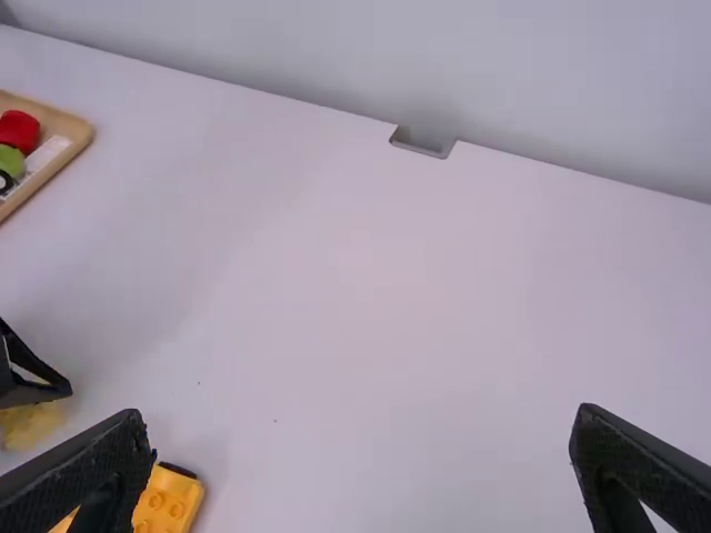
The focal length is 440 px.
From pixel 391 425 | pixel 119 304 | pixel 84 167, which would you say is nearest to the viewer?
pixel 391 425

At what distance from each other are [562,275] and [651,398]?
0.107 metres

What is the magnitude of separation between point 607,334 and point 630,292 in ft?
0.144

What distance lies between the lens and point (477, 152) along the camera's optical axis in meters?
0.434

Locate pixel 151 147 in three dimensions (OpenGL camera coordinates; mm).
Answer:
(-235, 142, -495)

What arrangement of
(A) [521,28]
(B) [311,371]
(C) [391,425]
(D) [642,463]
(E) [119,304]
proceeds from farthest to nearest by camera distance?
(E) [119,304], (A) [521,28], (B) [311,371], (C) [391,425], (D) [642,463]

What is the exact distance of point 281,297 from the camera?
0.371 m

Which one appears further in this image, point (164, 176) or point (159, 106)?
point (159, 106)

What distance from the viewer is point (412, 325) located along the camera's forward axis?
0.343m

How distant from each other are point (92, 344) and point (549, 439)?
365 millimetres

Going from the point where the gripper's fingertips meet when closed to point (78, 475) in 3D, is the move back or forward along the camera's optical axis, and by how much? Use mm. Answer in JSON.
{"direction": "back", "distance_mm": 22}

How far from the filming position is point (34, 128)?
0.503 m

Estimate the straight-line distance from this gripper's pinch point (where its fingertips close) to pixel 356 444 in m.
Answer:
0.224

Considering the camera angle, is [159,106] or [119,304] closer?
[119,304]

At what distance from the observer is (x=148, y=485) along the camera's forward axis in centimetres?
27.8

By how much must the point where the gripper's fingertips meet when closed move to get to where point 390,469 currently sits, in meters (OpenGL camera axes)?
(0.022, -0.097, -0.196)

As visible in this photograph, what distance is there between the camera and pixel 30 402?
0.934 feet

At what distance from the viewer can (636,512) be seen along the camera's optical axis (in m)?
0.080

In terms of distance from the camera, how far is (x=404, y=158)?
1.446 feet

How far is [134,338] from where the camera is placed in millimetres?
366

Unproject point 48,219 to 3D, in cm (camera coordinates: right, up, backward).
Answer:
(-32.4, 5.5, -45.3)

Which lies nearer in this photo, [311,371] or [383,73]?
[311,371]

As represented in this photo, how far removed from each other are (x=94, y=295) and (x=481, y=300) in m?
0.341

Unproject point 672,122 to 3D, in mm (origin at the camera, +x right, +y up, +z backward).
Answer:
(265, 125, -362)

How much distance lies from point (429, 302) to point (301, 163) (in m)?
0.205

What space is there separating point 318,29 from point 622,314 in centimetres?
39.4

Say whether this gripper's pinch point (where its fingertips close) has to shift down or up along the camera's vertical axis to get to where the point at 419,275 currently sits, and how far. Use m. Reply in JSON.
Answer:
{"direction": "up", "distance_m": 0.031}
